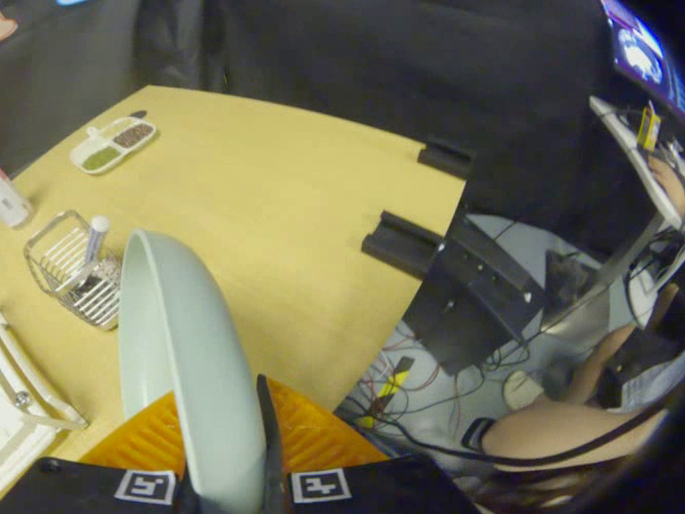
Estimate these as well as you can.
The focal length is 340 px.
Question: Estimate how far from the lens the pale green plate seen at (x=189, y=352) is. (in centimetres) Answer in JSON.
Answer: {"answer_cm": 8.1}

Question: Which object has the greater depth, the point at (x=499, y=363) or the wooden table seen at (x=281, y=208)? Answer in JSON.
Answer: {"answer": "point at (x=499, y=363)"}

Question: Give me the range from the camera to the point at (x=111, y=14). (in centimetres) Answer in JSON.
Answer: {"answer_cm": 51.2}

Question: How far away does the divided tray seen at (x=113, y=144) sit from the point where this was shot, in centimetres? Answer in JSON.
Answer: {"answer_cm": 49.1}

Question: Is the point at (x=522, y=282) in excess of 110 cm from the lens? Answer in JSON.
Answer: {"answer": false}

